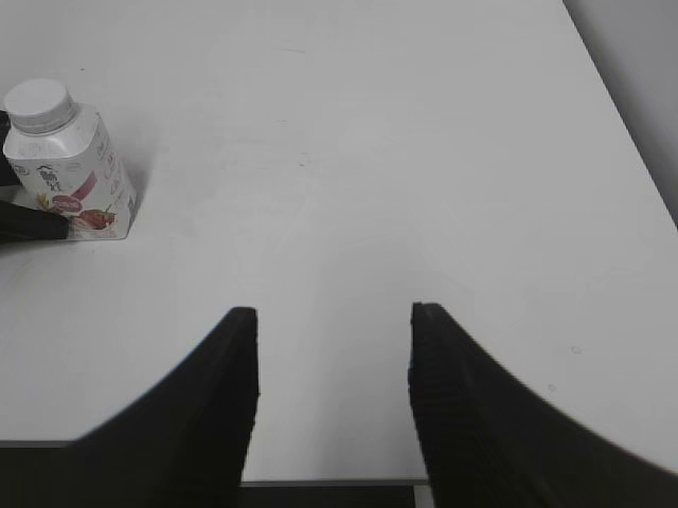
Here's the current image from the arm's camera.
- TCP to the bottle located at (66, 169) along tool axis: 10 in
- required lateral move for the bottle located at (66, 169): Left
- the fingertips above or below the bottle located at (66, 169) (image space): Below
